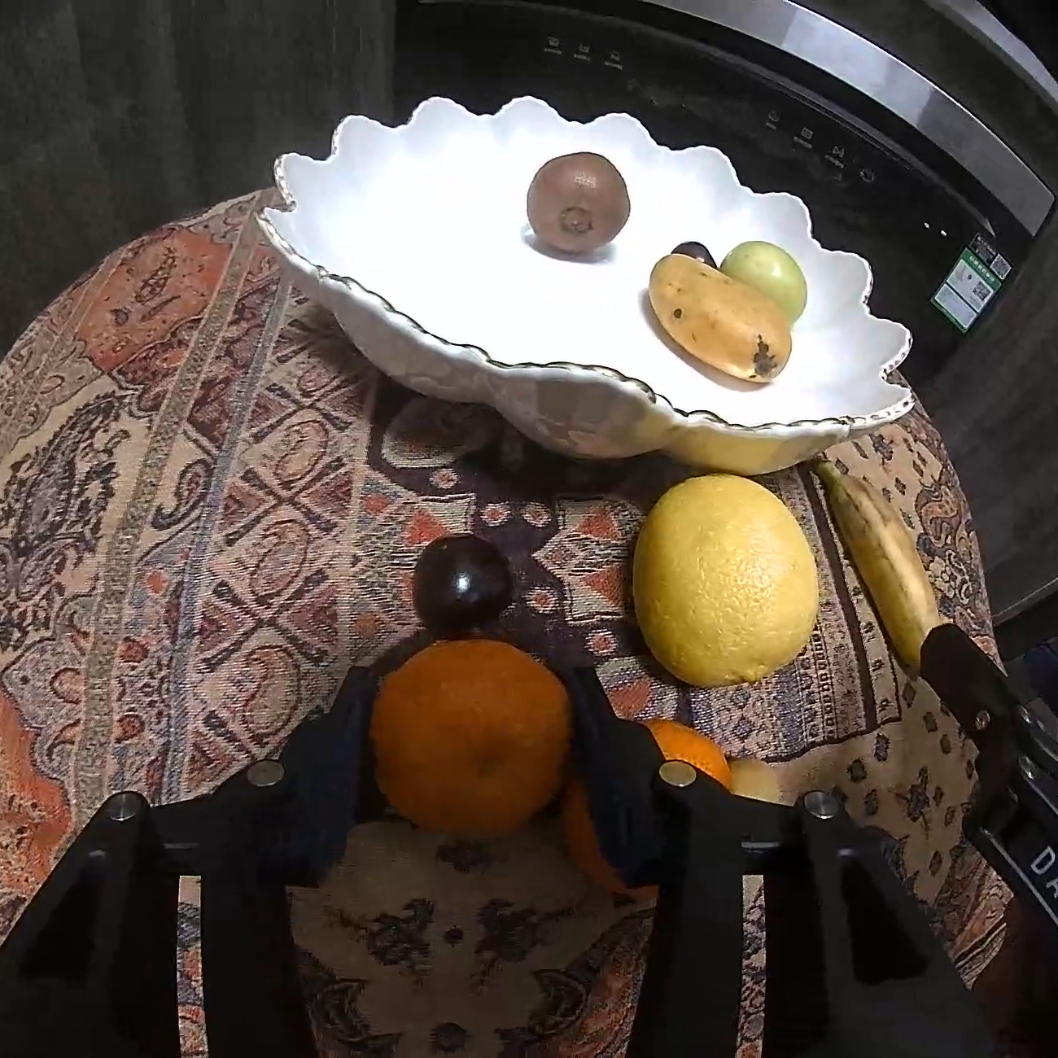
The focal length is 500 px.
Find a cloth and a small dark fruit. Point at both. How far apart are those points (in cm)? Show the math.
Cloth: pixel (189, 504), depth ≈ 15.5 cm
Small dark fruit: pixel (465, 574), depth ≈ 13.2 cm
Gap in the image plane ≈ 9.9 cm
Depth gap = 15.5 − 13.2 = 2.3 cm
Straight-line distance = √(gap in the image plane² + depth gap²) = √(9.9² + 2.3²) = 10.2 cm
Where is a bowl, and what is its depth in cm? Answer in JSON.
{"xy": [405, 229], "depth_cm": 21.4}
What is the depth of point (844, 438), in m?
0.109
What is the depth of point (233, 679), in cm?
13.1
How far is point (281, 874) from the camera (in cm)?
5.8
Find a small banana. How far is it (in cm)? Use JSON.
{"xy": [885, 556], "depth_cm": 14.8}
